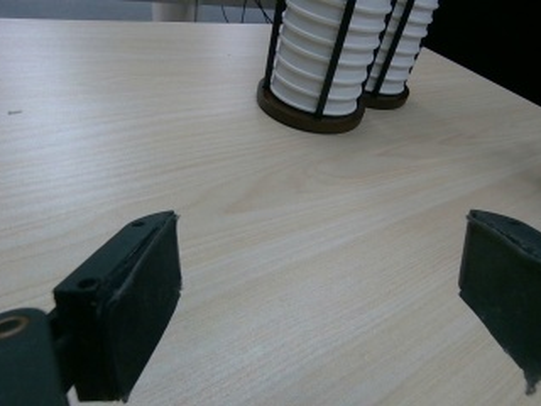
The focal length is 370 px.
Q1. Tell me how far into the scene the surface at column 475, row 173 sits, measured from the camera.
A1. 32.5 centimetres

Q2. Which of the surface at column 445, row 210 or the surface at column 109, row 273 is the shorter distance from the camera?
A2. The surface at column 109, row 273

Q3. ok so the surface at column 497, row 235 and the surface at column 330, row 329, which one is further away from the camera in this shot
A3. The surface at column 330, row 329

